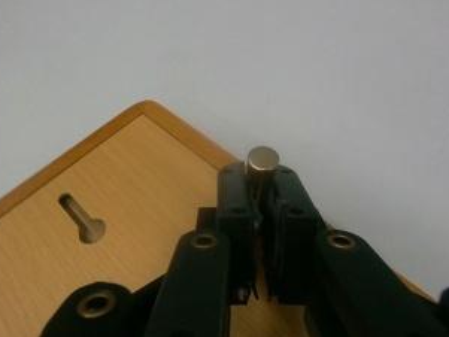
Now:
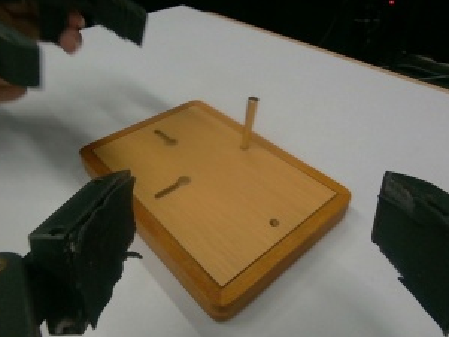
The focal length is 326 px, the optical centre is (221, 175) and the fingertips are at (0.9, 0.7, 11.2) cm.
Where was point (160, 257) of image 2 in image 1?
out of view
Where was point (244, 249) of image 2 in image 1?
out of view
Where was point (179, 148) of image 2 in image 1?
[107, 243]
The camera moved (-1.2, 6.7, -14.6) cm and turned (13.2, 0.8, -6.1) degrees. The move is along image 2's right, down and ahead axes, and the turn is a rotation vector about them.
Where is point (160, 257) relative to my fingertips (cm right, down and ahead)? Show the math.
In image 1: out of view, so can't triangulate
Estimated depth ≈ 19.6 cm
Right of the camera = (x - centre x) · depth / focal length = (160 - 221) · 19.6 / 326 = -3.7 cm
Down from the camera = (y - centre y) · depth / focal length = (257 - 175) · 19.6 / 326 = 4.9 cm
Offset = (right, down, depth) - fingertips = (-3.7, 4.9, 19.6) - (0.9, 0.7, 11.2) = (-4.6, 4.2, 8.4) cm
Would the fingertips close on that exact spot? no
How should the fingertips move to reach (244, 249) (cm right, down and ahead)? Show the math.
In image 1: out of view, so can't triangulate
Estimated depth ≈ 18.4 cm
Right of the camera = (x - centre x) · depth / focal length = (244 - 221) · 18.4 / 326 = 1.3 cm
Down from the camera = (y - centre y) · depth / focal length = (249 - 175) · 18.4 / 326 = 4.2 cm
Offset = (right, down, depth) - fingertips = (1.3, 4.2, 18.4) - (0.9, 0.7, 11.2) = (0.4, 3.5, 7.2) cm
Would the fingertips close on that exact spot? no
